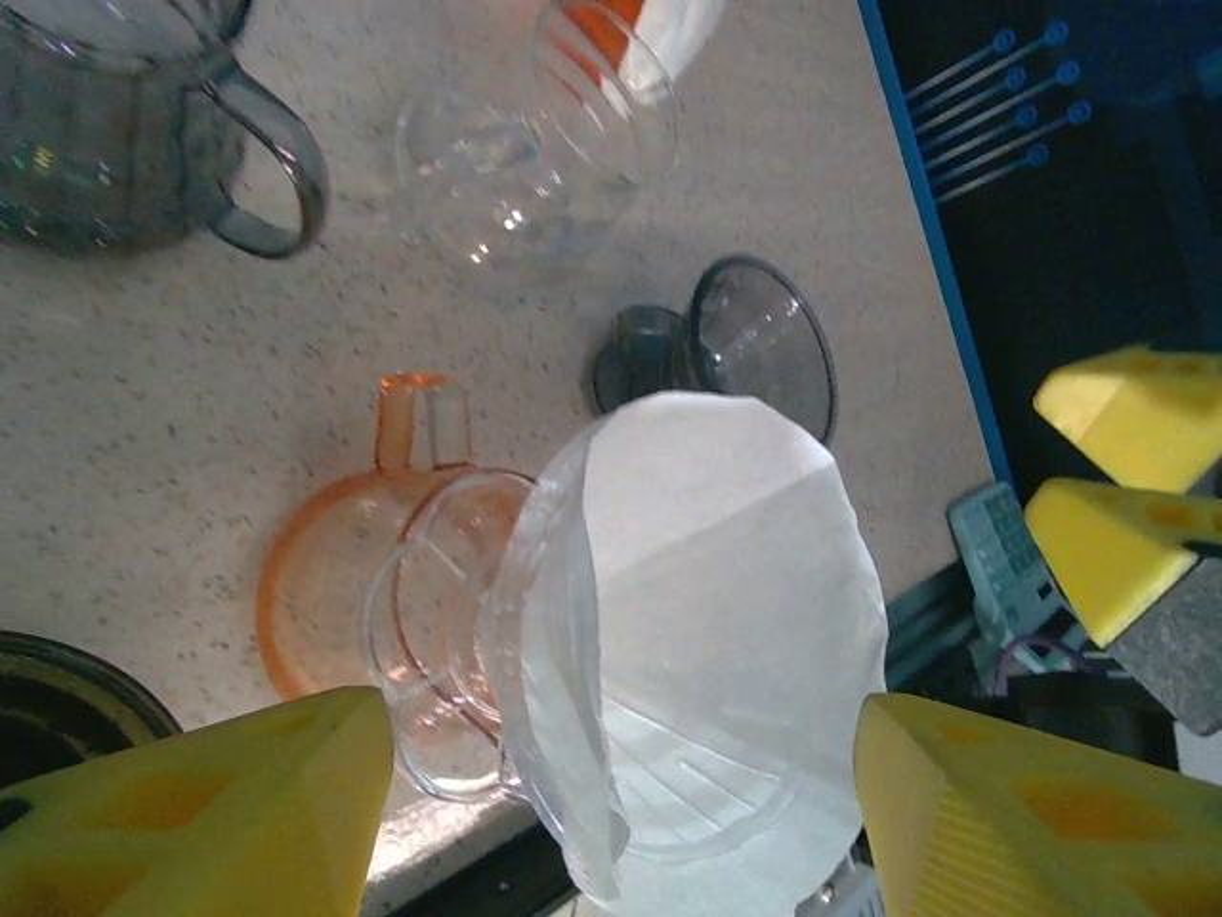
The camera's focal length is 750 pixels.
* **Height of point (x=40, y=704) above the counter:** 6.8 cm
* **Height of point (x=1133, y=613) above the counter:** 22.3 cm
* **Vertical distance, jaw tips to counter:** 20.7 cm
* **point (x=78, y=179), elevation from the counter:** 4.5 cm
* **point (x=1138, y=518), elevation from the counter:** 22.8 cm
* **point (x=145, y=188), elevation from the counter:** 4.3 cm
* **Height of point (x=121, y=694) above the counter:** 8.1 cm
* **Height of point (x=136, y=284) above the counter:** 0.0 cm
